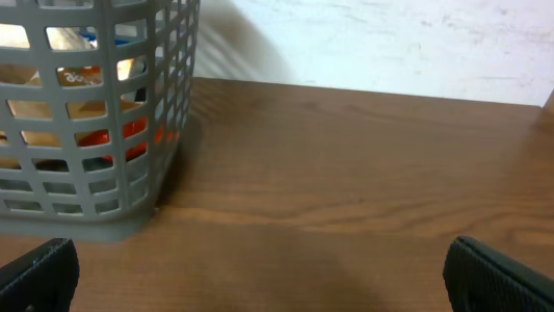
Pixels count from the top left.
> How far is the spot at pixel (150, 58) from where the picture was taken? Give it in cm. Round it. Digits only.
21
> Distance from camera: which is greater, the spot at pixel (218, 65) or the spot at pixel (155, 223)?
spot at pixel (218, 65)
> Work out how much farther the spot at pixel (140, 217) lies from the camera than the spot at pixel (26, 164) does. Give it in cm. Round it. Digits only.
8
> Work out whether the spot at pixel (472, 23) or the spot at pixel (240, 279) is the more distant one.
spot at pixel (472, 23)
